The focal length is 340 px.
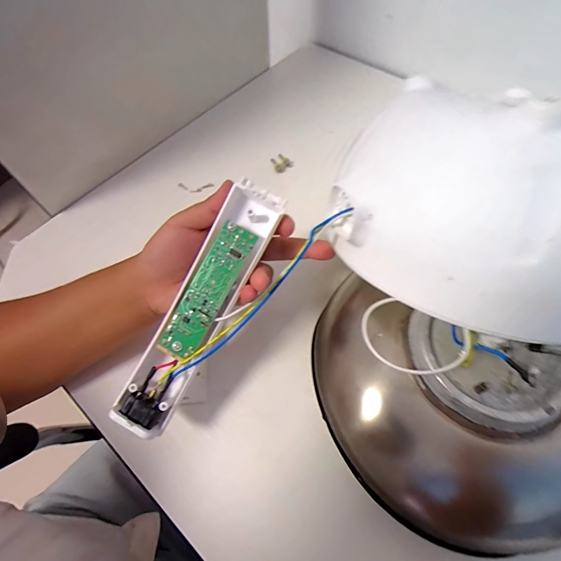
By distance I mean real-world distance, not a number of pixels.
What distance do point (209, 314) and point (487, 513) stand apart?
0.227 metres

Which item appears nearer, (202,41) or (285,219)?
(285,219)

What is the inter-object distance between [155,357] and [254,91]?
45.0 cm

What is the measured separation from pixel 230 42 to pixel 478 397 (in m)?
0.533

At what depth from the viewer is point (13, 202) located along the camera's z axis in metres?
1.546

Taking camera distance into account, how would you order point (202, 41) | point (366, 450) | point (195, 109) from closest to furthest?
point (366, 450) < point (202, 41) < point (195, 109)

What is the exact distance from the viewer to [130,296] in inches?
10.64

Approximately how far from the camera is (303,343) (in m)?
0.319

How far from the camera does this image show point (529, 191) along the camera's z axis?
175 millimetres

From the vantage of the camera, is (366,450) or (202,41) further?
(202,41)

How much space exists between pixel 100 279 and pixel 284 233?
15.9cm

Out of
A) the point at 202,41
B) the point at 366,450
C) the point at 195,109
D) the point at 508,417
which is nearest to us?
the point at 508,417

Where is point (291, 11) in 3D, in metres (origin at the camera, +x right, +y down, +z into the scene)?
(0.018, -0.412, 0.521)

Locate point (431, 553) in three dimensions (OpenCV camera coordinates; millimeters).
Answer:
(123, 222, 277)

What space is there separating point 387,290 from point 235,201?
128 millimetres

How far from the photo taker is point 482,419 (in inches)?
8.27

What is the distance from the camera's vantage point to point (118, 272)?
0.280 meters

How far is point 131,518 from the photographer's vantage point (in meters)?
0.388

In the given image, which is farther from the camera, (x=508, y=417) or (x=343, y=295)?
(x=343, y=295)

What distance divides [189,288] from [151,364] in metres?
0.065

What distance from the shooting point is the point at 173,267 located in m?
0.263

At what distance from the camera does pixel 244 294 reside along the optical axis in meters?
0.244

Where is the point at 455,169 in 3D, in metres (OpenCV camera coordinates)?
(0.103, -0.066, 0.200)
